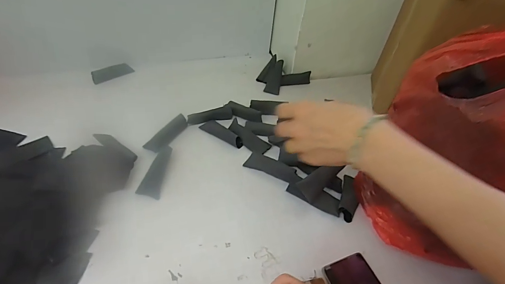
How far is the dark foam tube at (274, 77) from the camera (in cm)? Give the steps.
Endpoints: (279, 60), (273, 94)
True size ≈ 9.7 cm
Size in pixels = √((279 - 273)² + (94 - 60)²) = 35 px
Focal length ≈ 290 px
Distance = focal length × true size / size in pixels = 290 × 9.7 / 35 = 80.4 cm
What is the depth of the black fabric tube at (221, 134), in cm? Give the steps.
Endpoints: (202, 124), (243, 145)
True size ≈ 9.9 cm
Size in pixels = √((243 - 202)² + (145 - 124)²) = 46 px
Distance = focal length × true size / size in pixels = 290 × 9.9 / 46 = 62.4 cm
